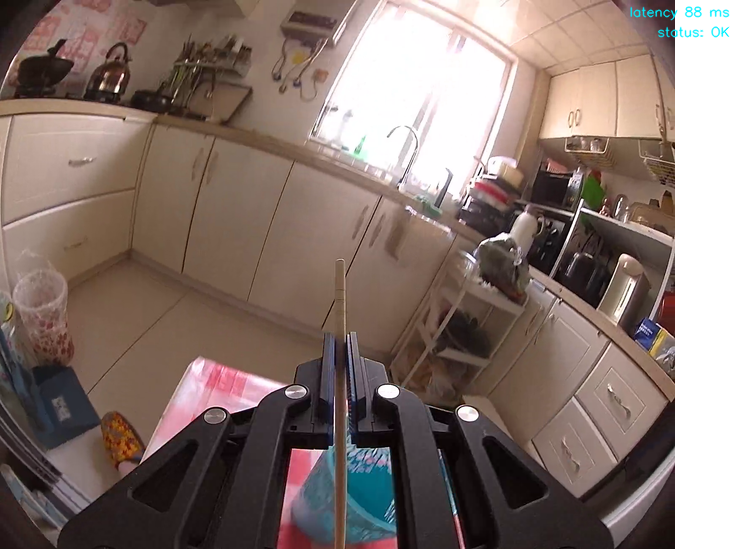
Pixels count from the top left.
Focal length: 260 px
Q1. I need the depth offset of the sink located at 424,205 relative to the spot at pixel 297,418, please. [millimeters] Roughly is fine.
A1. Depth difference is 896 mm.

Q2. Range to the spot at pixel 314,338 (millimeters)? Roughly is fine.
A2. Somewhere near 1233 mm.

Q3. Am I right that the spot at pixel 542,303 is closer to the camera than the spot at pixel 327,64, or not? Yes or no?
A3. Yes.

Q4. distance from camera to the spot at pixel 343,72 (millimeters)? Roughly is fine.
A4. Roughly 1245 mm.

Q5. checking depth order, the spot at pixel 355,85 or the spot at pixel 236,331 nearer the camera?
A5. The spot at pixel 236,331.

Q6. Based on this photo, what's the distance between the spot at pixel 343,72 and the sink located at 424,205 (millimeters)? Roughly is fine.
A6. Around 1050 mm, point to point.

